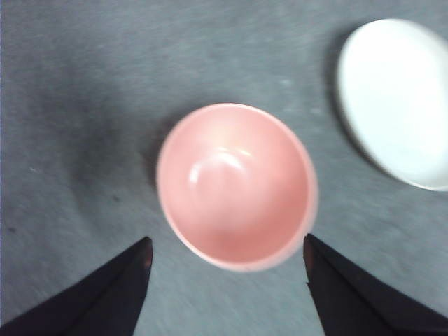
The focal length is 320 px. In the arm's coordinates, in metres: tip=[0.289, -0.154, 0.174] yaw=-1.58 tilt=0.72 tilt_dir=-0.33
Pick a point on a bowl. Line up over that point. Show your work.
Bowl: pixel (237, 185)
Spot straight below the gripper: (180, 260)
Gap right in the picture ~ 0.046 m
Gap up in the picture ~ 0.065 m
Picture right, in the arm's axes = (cos(yaw), sin(yaw)) = (cos(-1.58), sin(-1.58)) = (-0.009, -1.000)
Picture up, in the arm's axes = (-sin(yaw), cos(yaw)) = (1.000, -0.009)
Move = gap right * picture right + gap up * picture up = 0.046 * (-0.009, -1.000) + 0.065 * (1.000, -0.009) = (0.065, -0.047) m
Goal = tip + move = (0.289, -0.154) + (0.065, -0.047) = (0.354, -0.201) m
Length of the move = sqrt(0.065**2 + (-0.047)**2) = 0.080 m
Already lined up (within 0.02 m)? 0.080 >= 0.02, so no
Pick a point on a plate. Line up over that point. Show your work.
Plate: pixel (395, 98)
Spot straight below the gripper: (180, 260)
Gap right in the picture ~ 0.243 m
Gap up in the picture ~ 0.186 m
Picture right, in the arm's axes = (cos(yaw), sin(yaw)) = (cos(-1.58), sin(-1.58)) = (-0.009, -1.000)
Picture up, in the arm's axes = (-sin(yaw), cos(yaw)) = (1.000, -0.009)
Move = gap right * picture right + gap up * picture up = 0.243 * (-0.009, -1.000) + 0.186 * (1.000, -0.009) = (0.184, -0.245) m
Goal = tip + move = (0.289, -0.154) + (0.184, -0.245) = (0.473, -0.399) m
Length of the move = sqrt(0.184**2 + (-0.245)**2) = 0.306 m
Already lined up (within 0.02 m)? 0.306 >= 0.02, so no
